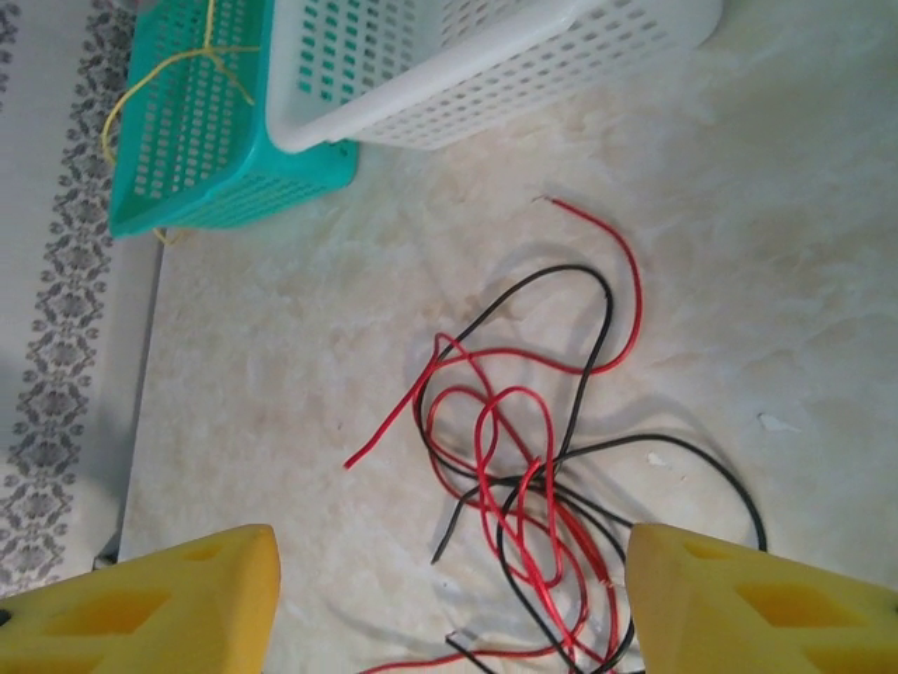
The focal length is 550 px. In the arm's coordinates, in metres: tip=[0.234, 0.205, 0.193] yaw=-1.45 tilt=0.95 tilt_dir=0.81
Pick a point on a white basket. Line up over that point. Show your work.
White basket: pixel (410, 73)
Spot straight below the gripper: (745, 501)
Offset right in the image ≈ -0.086 m
Offset up in the image ≈ 0.185 m
Image right, in the arm's axes = (cos(yaw), sin(yaw)) = (cos(-1.45), sin(-1.45)) = (0.121, -0.993)
Image up, in the arm's axes = (-sin(yaw), cos(yaw)) = (0.993, 0.121)
Move = offset right × image right + offset up × image up = -0.086 × (0.121, -0.993) + 0.185 × (0.993, 0.121) = (0.173, 0.108) m
Goal = tip + move = (0.234, 0.205) + (0.173, 0.108) = (0.407, 0.313) m
Length of the move = √(0.173² + 0.108²) = 0.204 m
Lined up already (within 0.02 m)? 0.204 ≥ 0.02, so no
